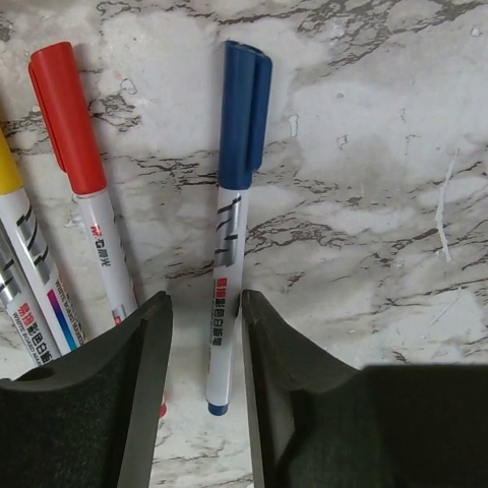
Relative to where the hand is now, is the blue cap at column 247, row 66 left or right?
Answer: The blue cap at column 247, row 66 lies to the gripper's right.
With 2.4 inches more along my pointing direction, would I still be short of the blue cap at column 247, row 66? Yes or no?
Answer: No
